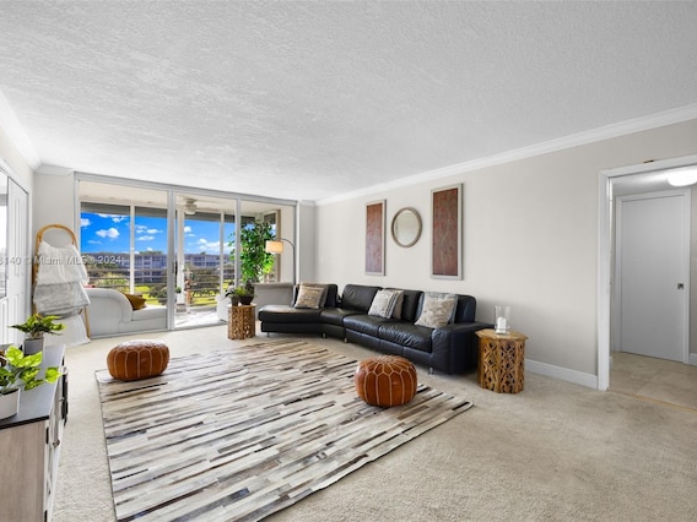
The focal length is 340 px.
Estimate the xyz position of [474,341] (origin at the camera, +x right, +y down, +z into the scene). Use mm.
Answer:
(1397, 890, 3704)

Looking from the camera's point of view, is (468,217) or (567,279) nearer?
(567,279)

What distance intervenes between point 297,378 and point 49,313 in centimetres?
365

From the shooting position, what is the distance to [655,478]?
190cm

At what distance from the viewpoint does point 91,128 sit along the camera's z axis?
133 inches

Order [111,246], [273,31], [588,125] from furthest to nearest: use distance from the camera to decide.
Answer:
[111,246] → [588,125] → [273,31]

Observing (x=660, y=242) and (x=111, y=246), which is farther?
(x=111, y=246)

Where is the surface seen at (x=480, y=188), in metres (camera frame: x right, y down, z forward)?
(1.69, -0.93, 4.28)

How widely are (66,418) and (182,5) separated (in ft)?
9.67

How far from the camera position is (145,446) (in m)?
2.25

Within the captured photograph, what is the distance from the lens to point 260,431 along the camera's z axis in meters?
2.43

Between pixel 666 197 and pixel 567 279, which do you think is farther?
pixel 666 197

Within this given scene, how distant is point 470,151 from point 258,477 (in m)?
3.75

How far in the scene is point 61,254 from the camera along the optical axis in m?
4.80

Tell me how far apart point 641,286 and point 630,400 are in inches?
90.3

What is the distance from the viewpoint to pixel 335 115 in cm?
302

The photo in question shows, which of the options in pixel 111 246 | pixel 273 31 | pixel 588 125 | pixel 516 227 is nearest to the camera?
pixel 273 31

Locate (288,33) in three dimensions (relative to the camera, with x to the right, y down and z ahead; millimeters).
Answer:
(-336, -1296, 1935)

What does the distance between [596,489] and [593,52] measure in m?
2.54

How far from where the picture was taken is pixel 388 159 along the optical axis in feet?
14.1

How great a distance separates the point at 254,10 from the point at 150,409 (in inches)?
115

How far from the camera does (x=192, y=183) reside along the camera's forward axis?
5.72 metres

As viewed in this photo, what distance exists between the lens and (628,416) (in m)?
2.67
